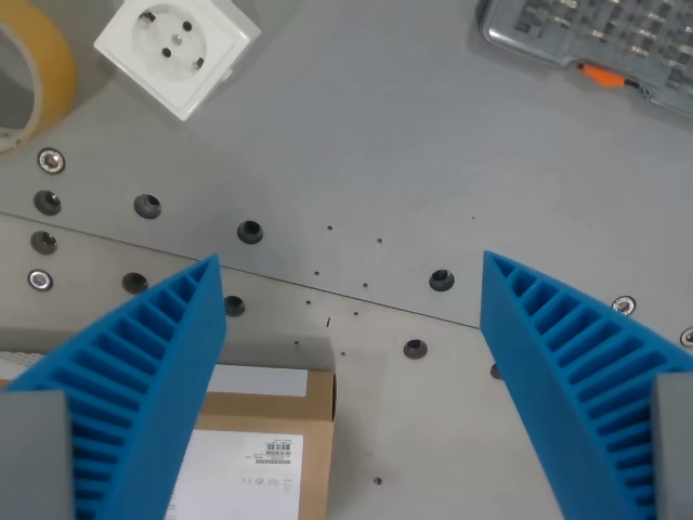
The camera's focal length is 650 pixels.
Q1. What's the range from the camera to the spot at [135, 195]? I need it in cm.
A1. 44.2 cm

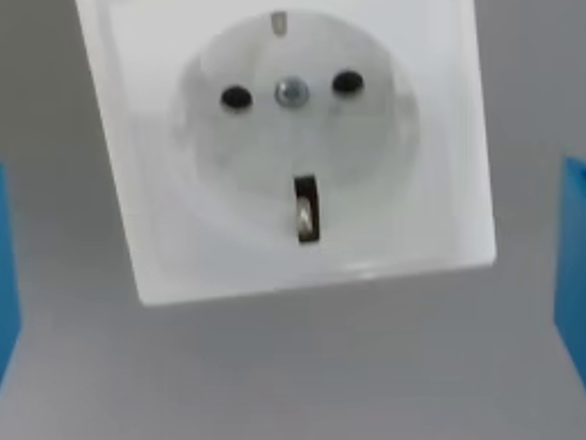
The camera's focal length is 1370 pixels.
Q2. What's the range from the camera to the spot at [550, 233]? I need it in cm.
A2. 28.1 cm

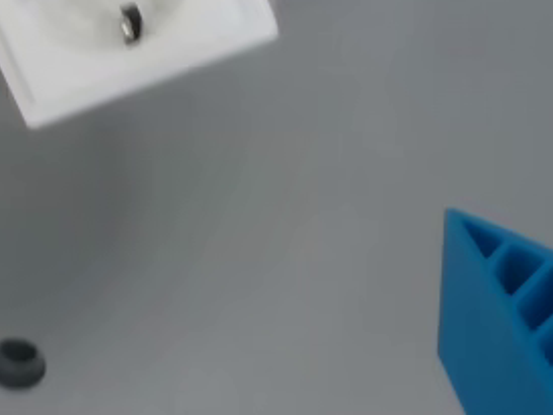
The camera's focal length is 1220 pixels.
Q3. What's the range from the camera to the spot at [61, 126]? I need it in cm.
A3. 32.6 cm

